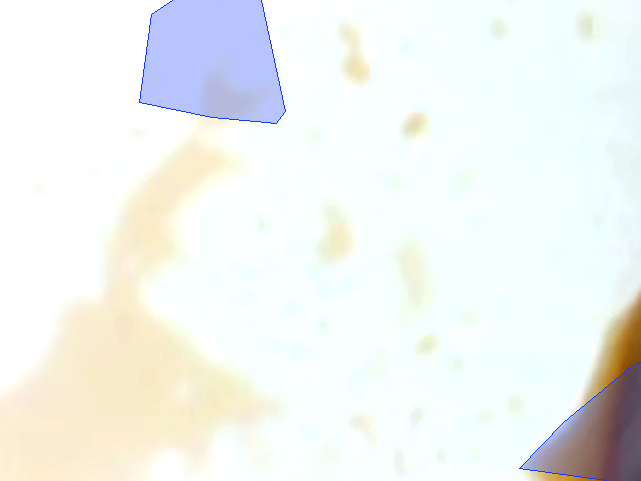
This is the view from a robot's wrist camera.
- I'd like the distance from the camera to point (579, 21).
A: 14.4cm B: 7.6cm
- A
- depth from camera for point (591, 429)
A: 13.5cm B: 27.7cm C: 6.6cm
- A
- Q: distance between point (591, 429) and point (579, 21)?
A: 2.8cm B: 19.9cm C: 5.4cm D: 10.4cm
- C
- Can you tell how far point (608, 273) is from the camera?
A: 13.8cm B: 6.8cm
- A
